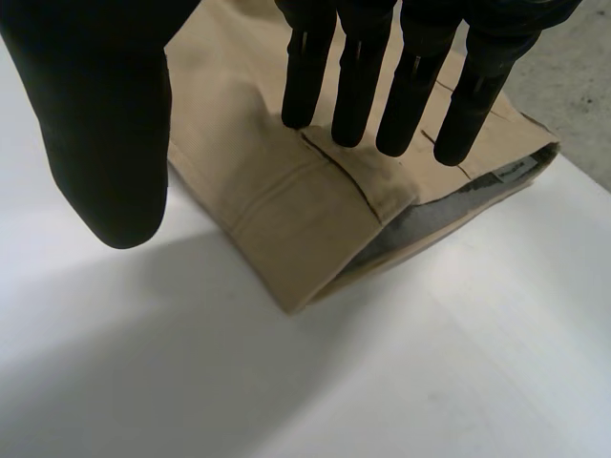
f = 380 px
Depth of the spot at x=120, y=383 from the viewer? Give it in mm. 111 millimetres
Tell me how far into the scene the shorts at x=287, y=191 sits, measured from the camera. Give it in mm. 157 millimetres
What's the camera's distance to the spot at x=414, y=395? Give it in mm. 150 millimetres
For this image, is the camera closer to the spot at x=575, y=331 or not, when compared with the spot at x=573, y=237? yes
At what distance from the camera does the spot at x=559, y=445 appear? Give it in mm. 166 millimetres
